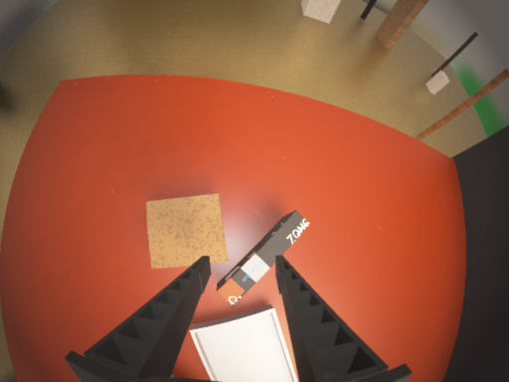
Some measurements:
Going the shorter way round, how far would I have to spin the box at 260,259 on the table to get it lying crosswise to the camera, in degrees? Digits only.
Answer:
46
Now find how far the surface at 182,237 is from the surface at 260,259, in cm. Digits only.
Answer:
8.0
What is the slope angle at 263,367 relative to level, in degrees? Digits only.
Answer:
0
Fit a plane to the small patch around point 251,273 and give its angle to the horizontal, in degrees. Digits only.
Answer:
0
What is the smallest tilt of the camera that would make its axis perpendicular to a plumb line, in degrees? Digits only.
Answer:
71
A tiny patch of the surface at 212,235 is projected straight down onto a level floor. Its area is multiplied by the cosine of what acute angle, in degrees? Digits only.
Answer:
0
